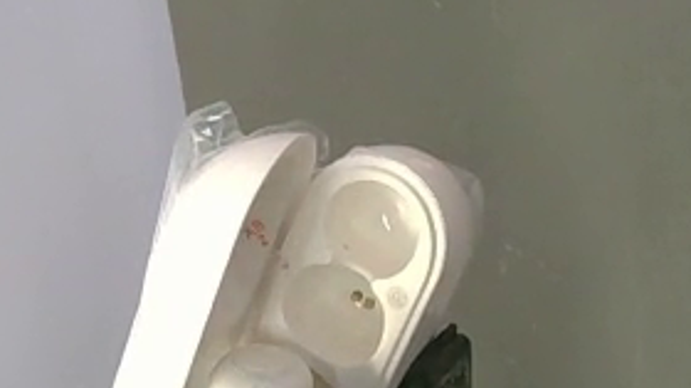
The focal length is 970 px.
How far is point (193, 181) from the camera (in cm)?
12.9
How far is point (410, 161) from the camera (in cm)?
13.5
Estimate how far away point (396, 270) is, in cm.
14.0
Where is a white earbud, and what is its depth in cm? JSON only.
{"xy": [260, 384], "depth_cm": 14.1}
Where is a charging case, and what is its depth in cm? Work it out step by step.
Pixel: (336, 260)
Edges: (145, 291), (406, 366)
Size in the image = √((406 − 145)² + (366 − 291)²) = 272 px
Real size ≈ 4.0 cm
Distance from the camera = focal length × real size ÷ size in the image = 970 × 4.0 ÷ 272 = 14.3 cm
